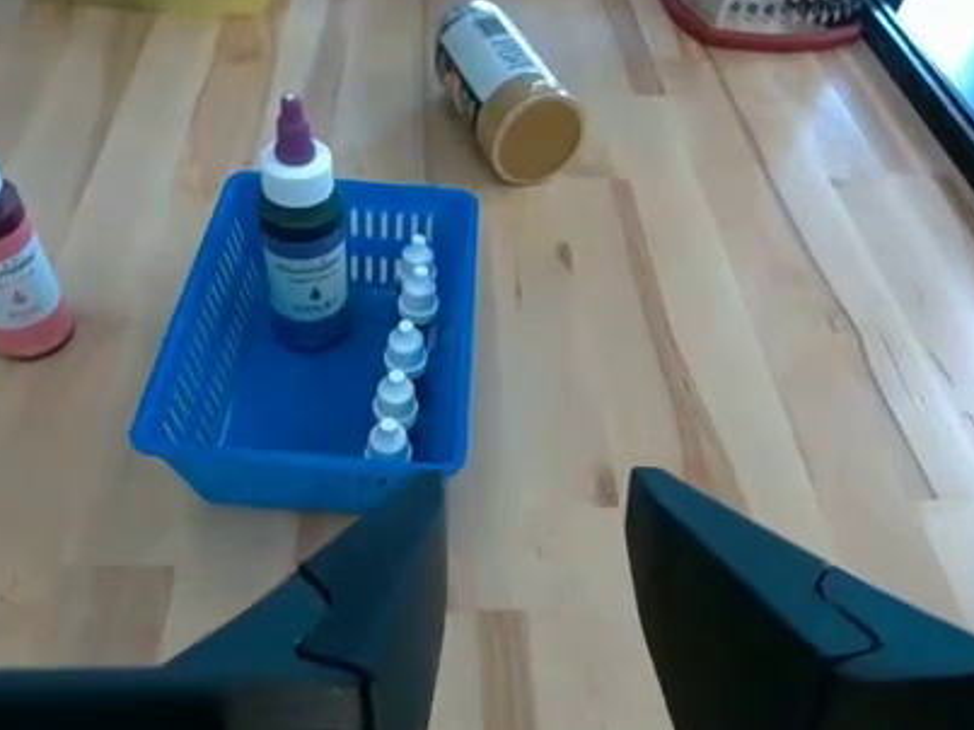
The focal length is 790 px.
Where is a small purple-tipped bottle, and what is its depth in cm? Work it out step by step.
Pixel: (298, 204)
Endpoints: (262, 225), (342, 219)
Apparent size = √((342 - 262)² + (225 - 219)²) = 80 px
True size ≈ 3.1 cm
Depth = focal length · true size / apparent size = 790 · 3.1 / 80 = 30.6 cm
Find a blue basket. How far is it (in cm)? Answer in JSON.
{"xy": [254, 419], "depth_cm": 33.8}
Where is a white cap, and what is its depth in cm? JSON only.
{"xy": [404, 342], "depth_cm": 31.8}
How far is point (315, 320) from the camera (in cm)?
34.8
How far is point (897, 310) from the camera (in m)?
0.423
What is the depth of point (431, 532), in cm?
8.7
